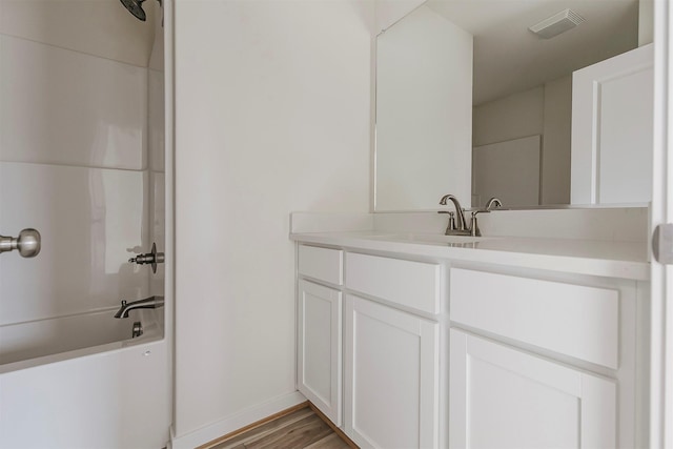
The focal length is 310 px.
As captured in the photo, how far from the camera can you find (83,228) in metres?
1.73

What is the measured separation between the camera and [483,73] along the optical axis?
141cm

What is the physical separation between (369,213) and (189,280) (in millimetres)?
1053

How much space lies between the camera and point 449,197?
4.50 feet

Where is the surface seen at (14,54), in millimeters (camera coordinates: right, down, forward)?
(-1594, -842, 1541)

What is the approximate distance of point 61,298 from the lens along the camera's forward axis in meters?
1.67

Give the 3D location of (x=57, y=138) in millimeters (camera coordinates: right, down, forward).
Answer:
(-1486, -459, 1658)

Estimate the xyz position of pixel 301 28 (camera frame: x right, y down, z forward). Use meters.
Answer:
(-0.18, -1.01, 1.61)

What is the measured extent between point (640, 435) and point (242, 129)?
1.54 meters

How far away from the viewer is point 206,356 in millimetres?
1335

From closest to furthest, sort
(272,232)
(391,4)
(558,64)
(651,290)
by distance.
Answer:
(651,290), (558,64), (272,232), (391,4)

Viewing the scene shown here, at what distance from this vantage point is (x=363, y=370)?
3.84 feet

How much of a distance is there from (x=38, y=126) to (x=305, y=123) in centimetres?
138

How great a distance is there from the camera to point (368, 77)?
190 centimetres

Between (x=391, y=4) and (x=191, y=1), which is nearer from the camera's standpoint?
(x=191, y=1)

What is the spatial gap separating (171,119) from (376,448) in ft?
4.85

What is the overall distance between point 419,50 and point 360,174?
0.73m

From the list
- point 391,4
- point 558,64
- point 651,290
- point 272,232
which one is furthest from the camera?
point 391,4

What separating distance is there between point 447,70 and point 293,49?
78 centimetres

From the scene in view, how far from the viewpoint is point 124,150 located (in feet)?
6.05

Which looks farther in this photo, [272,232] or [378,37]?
[378,37]

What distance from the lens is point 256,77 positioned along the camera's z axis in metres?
1.46

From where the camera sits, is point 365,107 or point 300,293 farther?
point 365,107
